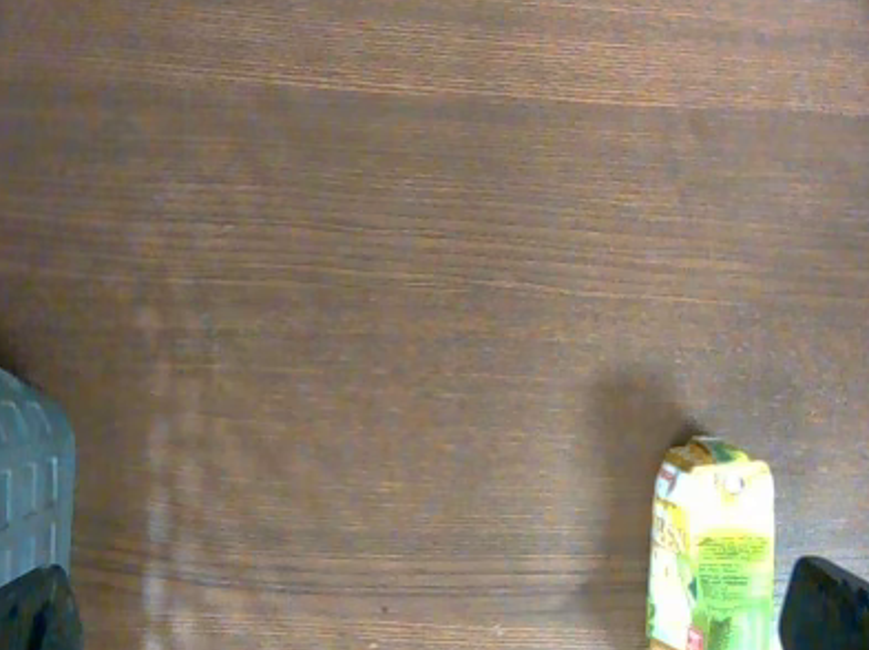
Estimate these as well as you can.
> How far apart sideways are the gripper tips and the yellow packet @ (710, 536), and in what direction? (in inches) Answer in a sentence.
The off-center distance of the yellow packet @ (710, 536) from the gripper centerline is 4.9 inches to the right.
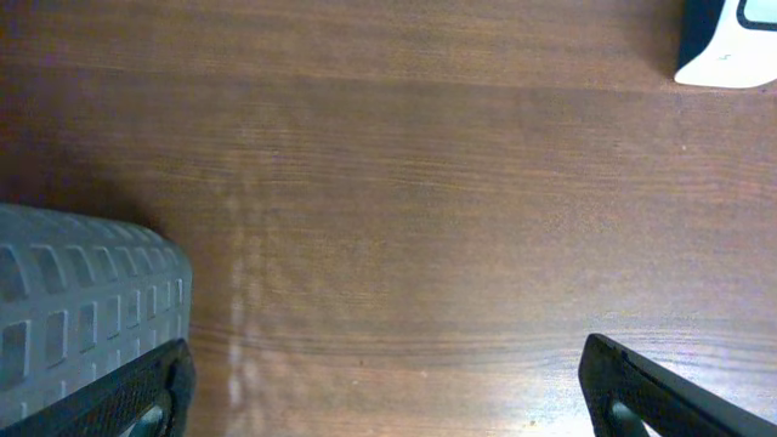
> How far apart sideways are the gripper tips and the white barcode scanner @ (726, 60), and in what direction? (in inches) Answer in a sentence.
The off-center distance of the white barcode scanner @ (726, 60) from the gripper centerline is 11.7 inches to the right.
